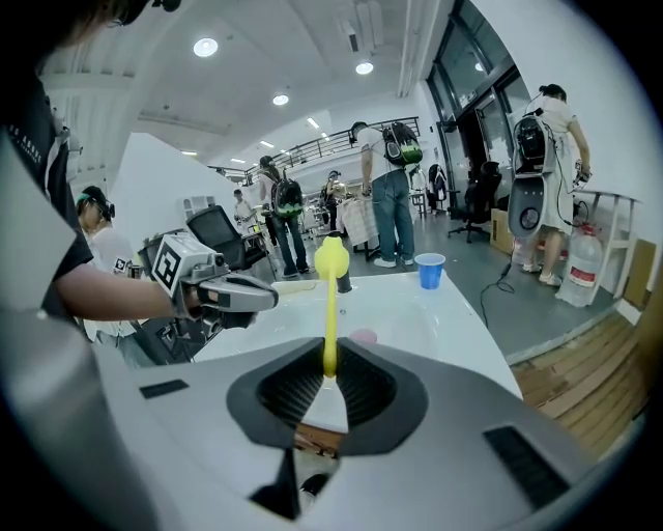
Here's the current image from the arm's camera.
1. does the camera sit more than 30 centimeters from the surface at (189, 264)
No
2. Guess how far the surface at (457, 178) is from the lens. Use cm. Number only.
297.2
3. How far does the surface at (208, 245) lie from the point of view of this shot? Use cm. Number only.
129.9
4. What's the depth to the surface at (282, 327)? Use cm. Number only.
37.2
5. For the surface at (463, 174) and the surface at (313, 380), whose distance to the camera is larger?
surface at (463, 174)
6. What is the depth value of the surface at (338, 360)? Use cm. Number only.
9.7
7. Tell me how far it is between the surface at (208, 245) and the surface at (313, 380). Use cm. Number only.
171.4
